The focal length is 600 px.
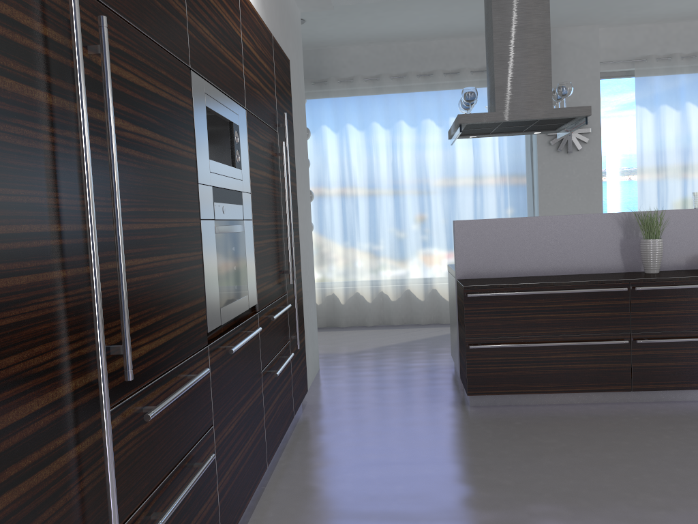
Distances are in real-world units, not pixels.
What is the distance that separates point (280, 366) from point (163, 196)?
1843 mm

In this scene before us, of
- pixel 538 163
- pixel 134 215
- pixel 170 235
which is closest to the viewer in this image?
pixel 134 215

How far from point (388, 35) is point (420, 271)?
112 inches

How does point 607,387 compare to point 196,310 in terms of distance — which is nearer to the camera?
point 196,310

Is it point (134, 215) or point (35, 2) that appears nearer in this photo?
point (35, 2)

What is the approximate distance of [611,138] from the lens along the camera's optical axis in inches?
294

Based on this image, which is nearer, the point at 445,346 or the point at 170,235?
the point at 170,235

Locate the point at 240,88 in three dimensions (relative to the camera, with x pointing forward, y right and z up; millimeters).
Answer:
(2873, -514, 825)

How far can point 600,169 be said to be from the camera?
7.22 meters

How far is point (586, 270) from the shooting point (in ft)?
14.8

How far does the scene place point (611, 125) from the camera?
7445 mm

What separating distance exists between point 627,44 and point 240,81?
20.0 ft

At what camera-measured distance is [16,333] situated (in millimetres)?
1121

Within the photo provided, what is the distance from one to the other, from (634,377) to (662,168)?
413 cm

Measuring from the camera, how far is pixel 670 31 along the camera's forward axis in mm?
7197

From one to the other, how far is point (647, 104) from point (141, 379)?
7.25 meters

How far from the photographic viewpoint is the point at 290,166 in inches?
163

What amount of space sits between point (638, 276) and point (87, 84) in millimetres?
3819

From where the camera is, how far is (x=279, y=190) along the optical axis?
12.1 feet

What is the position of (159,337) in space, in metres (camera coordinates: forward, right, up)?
(1.78, -0.56, -0.22)

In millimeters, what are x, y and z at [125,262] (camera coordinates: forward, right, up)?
(1582, -584, -1)

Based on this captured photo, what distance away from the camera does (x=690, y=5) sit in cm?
660

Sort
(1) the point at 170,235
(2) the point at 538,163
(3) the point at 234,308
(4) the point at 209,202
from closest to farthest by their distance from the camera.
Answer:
1. (1) the point at 170,235
2. (4) the point at 209,202
3. (3) the point at 234,308
4. (2) the point at 538,163
